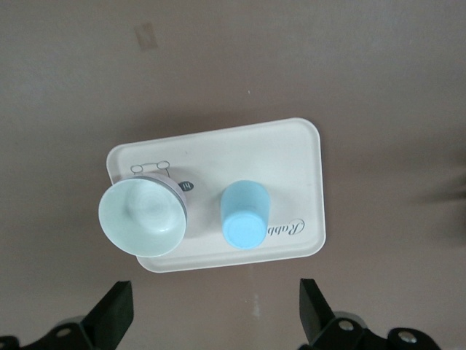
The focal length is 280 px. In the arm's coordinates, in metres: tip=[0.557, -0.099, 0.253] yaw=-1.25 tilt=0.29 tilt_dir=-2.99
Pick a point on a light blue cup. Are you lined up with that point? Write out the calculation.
Light blue cup: pixel (245, 203)
Where the gripper would land: (236, 156)
Offset right in the picture ~ 0.013 m
Offset up in the picture ~ -0.043 m
Picture right, in the arm's axes = (cos(yaw), sin(yaw)) = (cos(-1.25), sin(-1.25)) = (0.315, -0.949)
Picture up, in the arm's axes = (-sin(yaw), cos(yaw)) = (0.949, 0.315)
Move = offset right * picture right + offset up * picture up = 0.013 * (0.315, -0.949) + (-0.043) * (0.949, 0.315) = (-0.037, -0.026) m
New position = tip + move = (0.557, -0.099) + (-0.037, -0.026) = (0.520, -0.125) m
Length of the move = sqrt((-0.037)**2 + (-0.026)**2) = 0.045 m
Lined up (within 0.02 m)? 0.045 >= 0.02, so no
